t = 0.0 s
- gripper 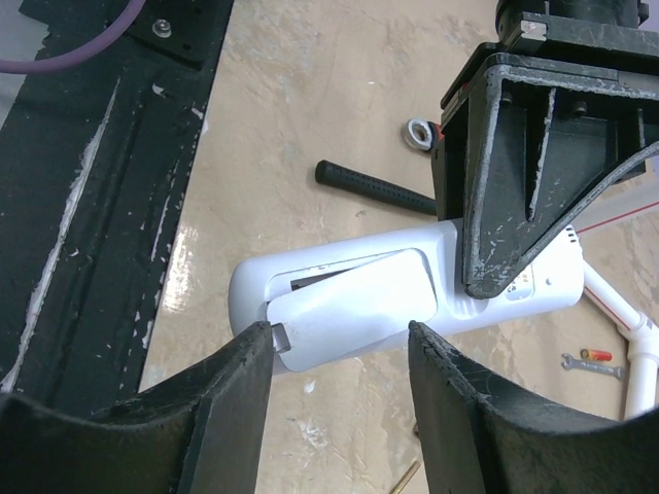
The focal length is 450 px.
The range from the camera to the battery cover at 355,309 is 0.153m.
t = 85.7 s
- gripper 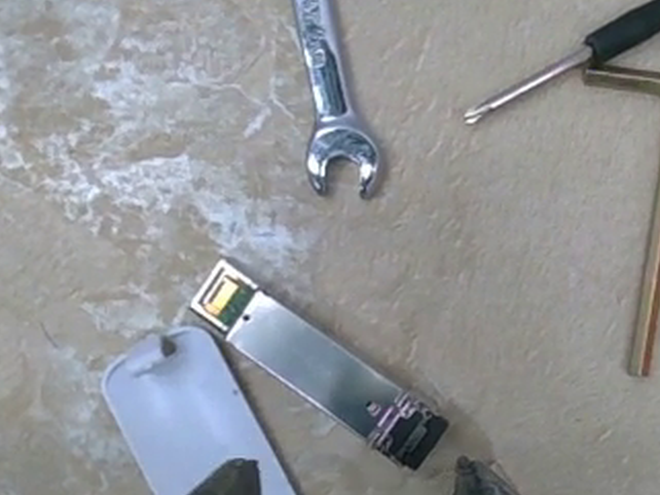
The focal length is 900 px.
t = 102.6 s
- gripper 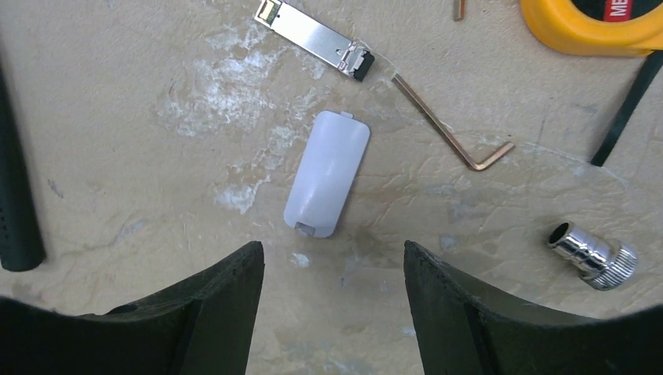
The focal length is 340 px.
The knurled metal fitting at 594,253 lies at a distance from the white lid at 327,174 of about 0.124m.
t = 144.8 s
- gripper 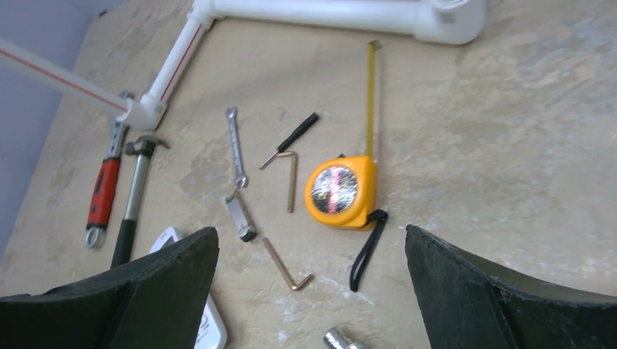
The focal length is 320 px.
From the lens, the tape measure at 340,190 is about 0.246m away.
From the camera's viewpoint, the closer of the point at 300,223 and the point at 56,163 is the point at 300,223.
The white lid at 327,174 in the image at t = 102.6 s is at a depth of 0.166m.
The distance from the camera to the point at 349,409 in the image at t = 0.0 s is 0.318m.
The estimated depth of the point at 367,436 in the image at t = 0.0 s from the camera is 0.317m.
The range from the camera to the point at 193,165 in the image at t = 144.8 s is 0.382m.
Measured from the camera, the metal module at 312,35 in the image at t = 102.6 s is 0.150m away.
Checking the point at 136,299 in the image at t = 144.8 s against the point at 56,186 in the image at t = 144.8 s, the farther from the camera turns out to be the point at 56,186 in the image at t = 144.8 s.
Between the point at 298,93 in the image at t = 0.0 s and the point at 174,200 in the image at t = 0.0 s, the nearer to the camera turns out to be the point at 174,200 in the image at t = 0.0 s.
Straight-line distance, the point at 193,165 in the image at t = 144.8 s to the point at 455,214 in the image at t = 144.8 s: 0.297m.
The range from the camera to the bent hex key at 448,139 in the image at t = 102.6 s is 0.157m.
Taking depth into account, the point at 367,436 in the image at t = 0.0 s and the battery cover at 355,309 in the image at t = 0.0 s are 0.201m apart.
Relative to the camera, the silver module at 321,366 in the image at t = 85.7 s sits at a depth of 0.181m.
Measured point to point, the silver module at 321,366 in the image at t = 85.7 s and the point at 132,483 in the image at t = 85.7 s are 0.053m apart.
